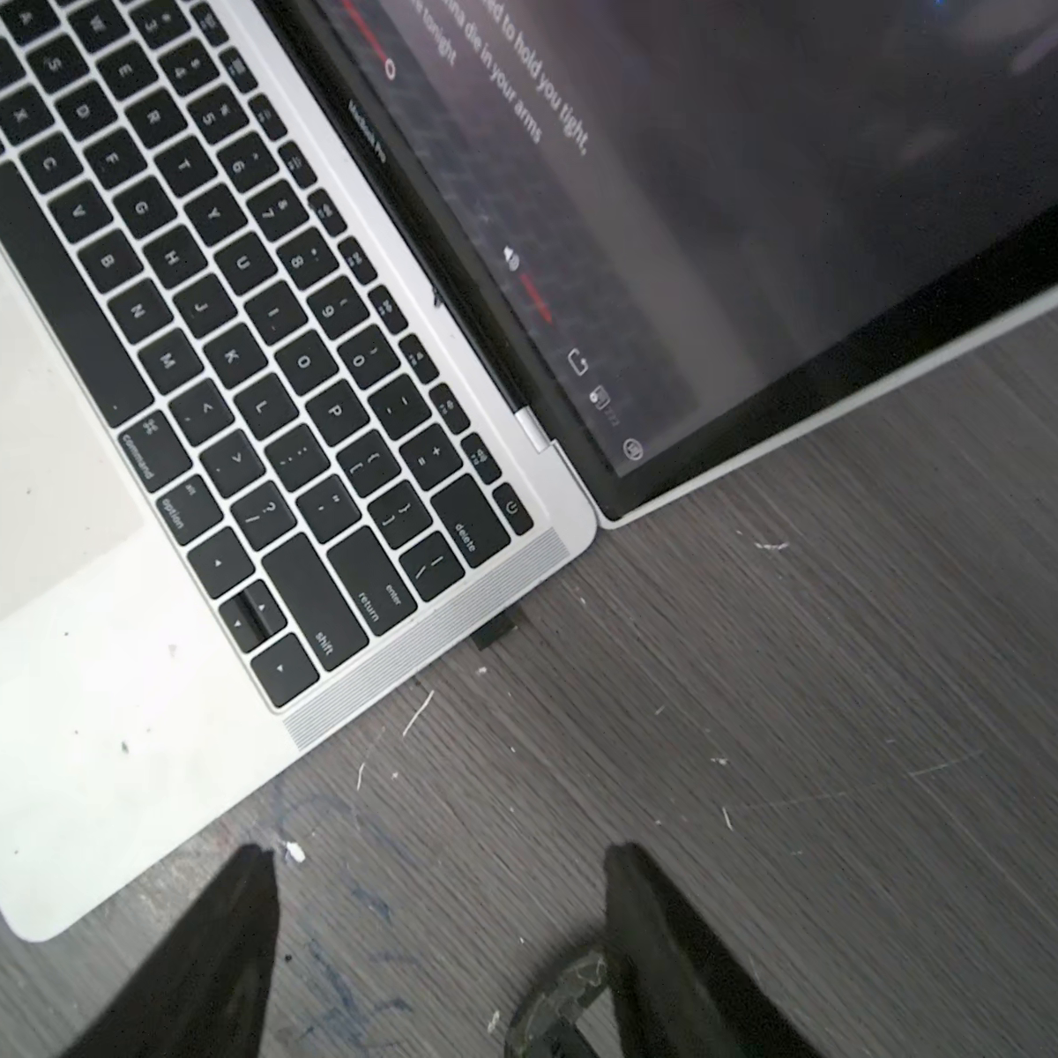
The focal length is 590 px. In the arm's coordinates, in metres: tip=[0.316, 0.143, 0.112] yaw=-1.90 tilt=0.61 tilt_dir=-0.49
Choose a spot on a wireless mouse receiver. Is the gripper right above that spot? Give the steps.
Wireless mouse receiver: at (495, 631)
Spot straight below the gripper: (419, 745)
Error right in the picture ≈ 0.024 m
Error up in the picture ≈ 0.035 m
Picture right, in the arm's axes = (cos(yaw), sin(yaw)) = (cos(-1.90), sin(-1.90)) = (-0.323, -0.946)
Picture up, in the arm's axes = (-sin(yaw), cos(yaw)) = (0.946, -0.323)
Move = error right × picture right + error up × picture up = 0.024 × (-0.323, -0.946) + 0.035 × (0.946, -0.323) = (0.025, -0.034) m
New position = tip + move = (0.316, 0.143) + (0.025, -0.034) = (0.341, 0.109) m
Distance to move = √(0.025² + (-0.034)²) = 0.042 m
Lined up (within 0.02 m)? 0.042 ≥ 0.02, so no
